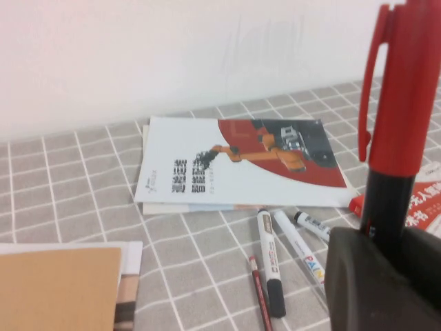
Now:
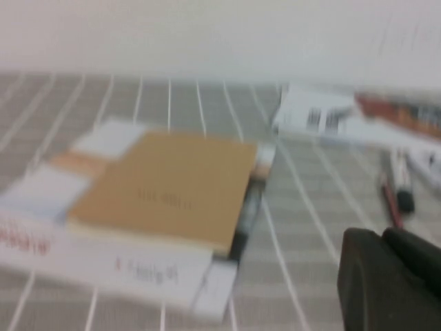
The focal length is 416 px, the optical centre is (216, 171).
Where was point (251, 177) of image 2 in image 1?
[118, 304]
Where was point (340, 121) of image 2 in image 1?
[206, 175]
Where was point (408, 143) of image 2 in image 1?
[273, 193]
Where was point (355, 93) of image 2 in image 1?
[219, 120]
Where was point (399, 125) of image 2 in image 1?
[264, 165]
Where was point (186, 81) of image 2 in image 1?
[32, 141]
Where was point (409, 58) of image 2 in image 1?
[266, 73]
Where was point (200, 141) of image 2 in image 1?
[53, 265]
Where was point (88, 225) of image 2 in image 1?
out of view
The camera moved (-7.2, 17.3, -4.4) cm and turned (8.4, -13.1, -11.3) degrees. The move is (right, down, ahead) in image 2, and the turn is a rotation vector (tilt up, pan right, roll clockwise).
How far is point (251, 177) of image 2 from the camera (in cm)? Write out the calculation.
In image 1: (118, 304)
Lens distortion: small
Without the rotation = (118, 304) rotated by (-8.4, 13.1, 11.3) degrees = (181, 355)
Parallax in y = 355 - 177 = 178 px
Pixels from centre = 355 - 171 = 184 px
Depth = (focal length · move down - pixels from centre · move ahead) / parallax = (416 · 17.3 - 184 · (-4.4)) / 178 = (7196.8 - (-809.6)) / 178 = 8006.4 / 178 = 45.0 cm
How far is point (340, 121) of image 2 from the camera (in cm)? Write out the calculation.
In image 1: (206, 175)
Lens distortion: small
Without the rotation = (206, 175) rotated by (-8.4, 13.1, 11.3) degrees = (296, 245)
Parallax in y = 245 - 121 = 124 px
Pixels from centre = 245 - 171 = 74 px
Depth = (focal length · move down - pixels from centre · move ahead) / parallax = (416 · 17.3 - 74 · (-4.4)) / 124 = (7196.8 - (-325.6)) / 124 = 7522.4 / 124 = 60.7 cm
